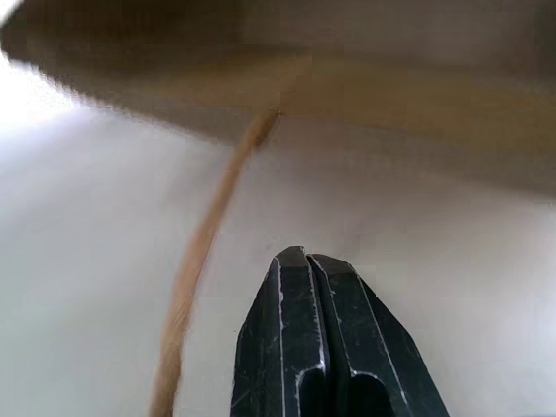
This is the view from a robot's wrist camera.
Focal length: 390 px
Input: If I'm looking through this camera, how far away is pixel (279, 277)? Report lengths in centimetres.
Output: 7.2 centimetres
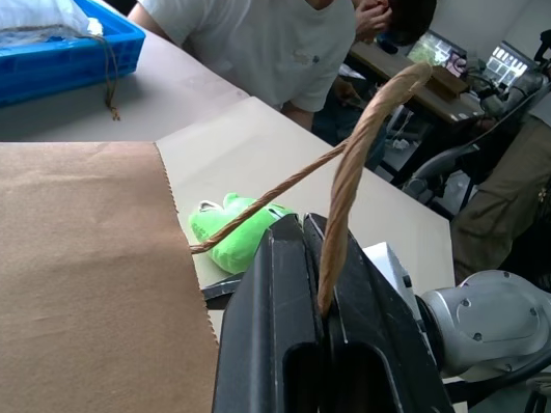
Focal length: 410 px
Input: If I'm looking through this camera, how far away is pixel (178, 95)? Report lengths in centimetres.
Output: 56.8 centimetres
